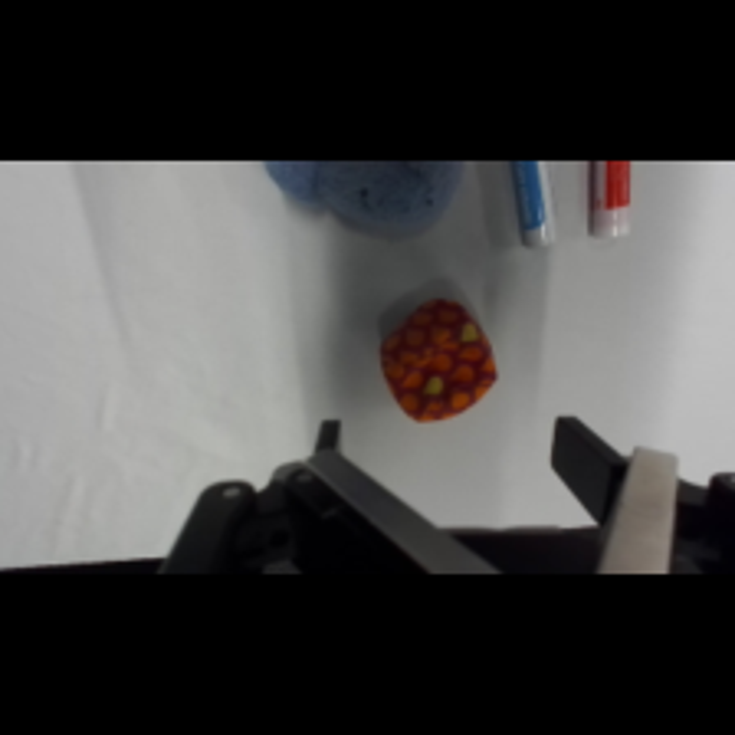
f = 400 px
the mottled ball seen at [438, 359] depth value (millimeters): 218
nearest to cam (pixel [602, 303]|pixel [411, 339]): pixel [411, 339]
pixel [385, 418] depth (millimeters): 284
